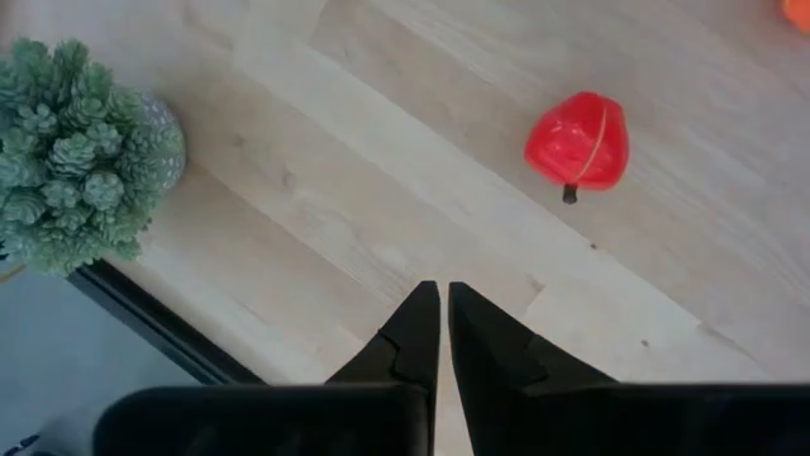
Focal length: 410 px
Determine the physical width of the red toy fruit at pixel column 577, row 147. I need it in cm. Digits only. 5.5
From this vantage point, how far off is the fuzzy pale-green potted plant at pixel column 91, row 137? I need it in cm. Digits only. 24.6
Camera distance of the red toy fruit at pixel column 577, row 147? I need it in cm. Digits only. 22.7
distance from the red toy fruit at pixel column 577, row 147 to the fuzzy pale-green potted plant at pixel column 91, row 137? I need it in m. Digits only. 0.287
